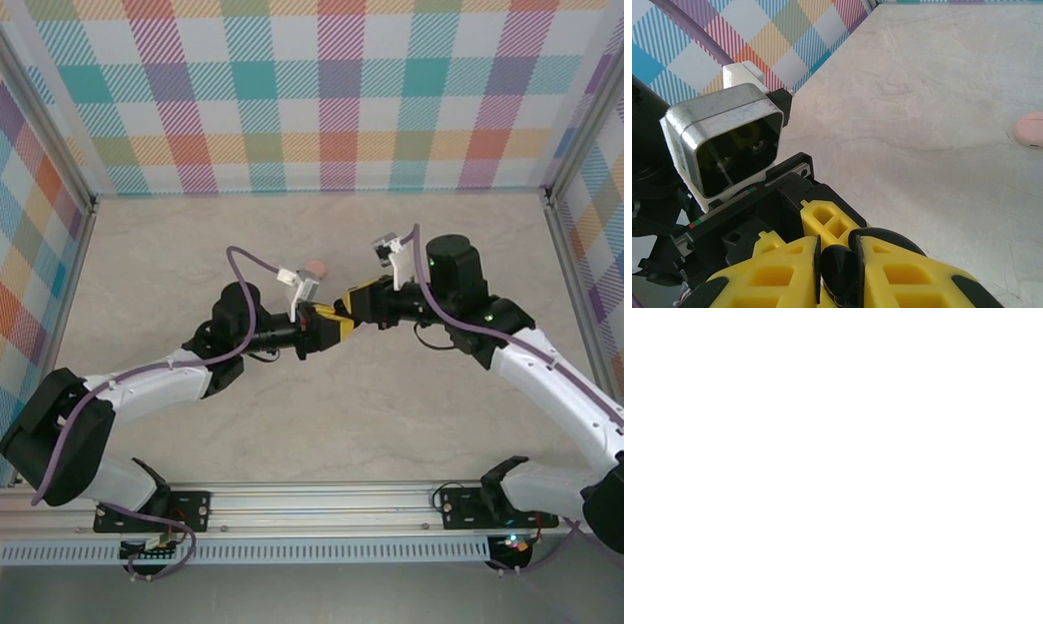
what depth is the pink case at column 1030, row 128 at -> 0.317 m
Straight-line distance, the pink case at column 1030, row 128 to the surface at column 713, row 96? -> 0.367 m
Answer this for the image: the surface at column 794, row 286 closer to the camera than the surface at column 921, row 235? Reply YES or NO. -> YES
The surface at column 920, row 262 further away than the surface at column 779, row 129? Reply YES or NO. -> NO
Please tell me the depth of the surface at column 1022, row 192 as seen from the camera. -> 0.301 m
